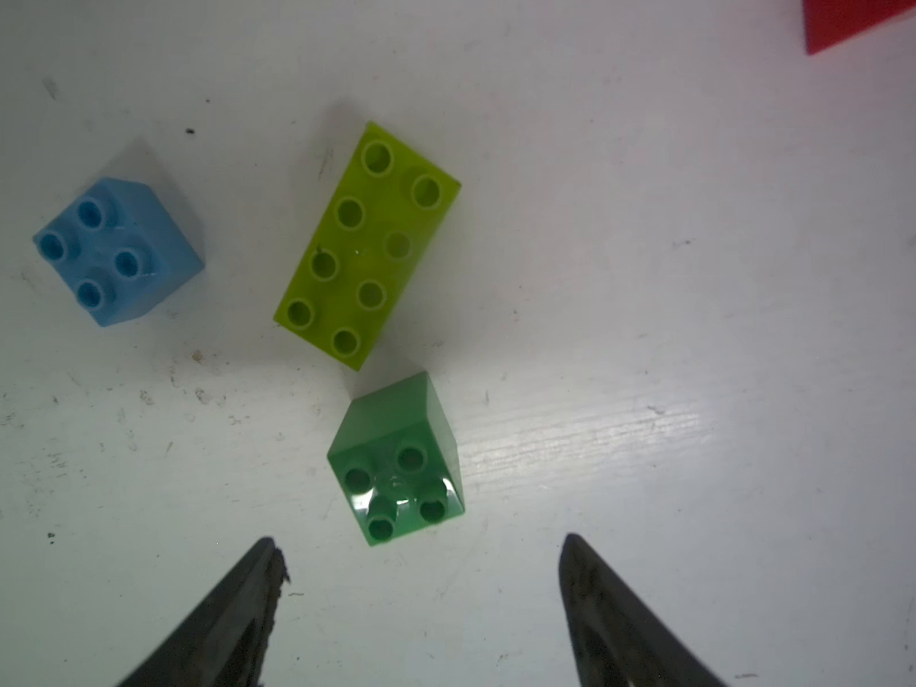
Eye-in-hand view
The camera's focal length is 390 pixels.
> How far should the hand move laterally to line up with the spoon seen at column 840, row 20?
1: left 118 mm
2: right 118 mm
2
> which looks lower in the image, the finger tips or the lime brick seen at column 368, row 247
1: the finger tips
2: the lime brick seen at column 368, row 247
1
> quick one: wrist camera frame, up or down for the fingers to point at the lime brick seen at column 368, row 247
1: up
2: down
1
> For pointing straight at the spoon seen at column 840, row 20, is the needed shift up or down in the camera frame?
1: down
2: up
2
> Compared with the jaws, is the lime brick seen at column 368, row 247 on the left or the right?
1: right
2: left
2
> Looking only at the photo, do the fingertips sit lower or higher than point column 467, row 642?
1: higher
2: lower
1
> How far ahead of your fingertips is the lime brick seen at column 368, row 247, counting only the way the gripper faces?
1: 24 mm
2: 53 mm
2
